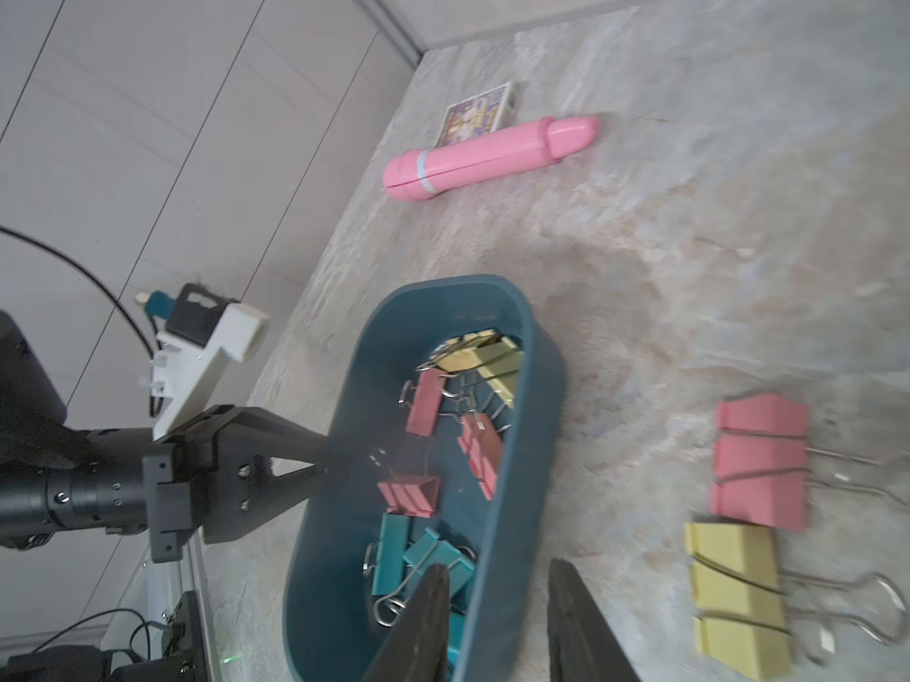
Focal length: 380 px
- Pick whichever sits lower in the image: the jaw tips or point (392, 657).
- Point (392, 657) is lower in the image.
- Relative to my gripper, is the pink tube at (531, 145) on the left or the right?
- Right, as far as I can tell.
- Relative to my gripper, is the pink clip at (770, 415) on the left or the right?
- Right, as far as I can tell.
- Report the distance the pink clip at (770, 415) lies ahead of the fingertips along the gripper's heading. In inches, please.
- The pink clip at (770, 415) is 2.8 inches ahead.
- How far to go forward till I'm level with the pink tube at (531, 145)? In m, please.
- I'd say 0.274 meters.
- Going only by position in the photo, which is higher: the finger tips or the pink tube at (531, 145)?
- The pink tube at (531, 145) is higher in the photo.
